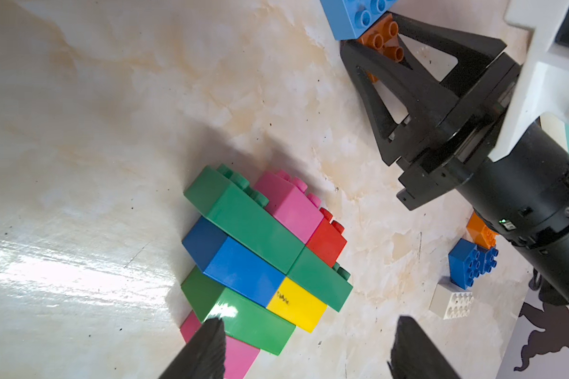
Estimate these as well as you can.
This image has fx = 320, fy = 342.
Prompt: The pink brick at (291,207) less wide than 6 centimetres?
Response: Yes.

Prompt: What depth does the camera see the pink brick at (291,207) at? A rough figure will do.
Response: Around 17 centimetres.

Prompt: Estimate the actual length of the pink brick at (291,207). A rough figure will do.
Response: Around 4 centimetres.

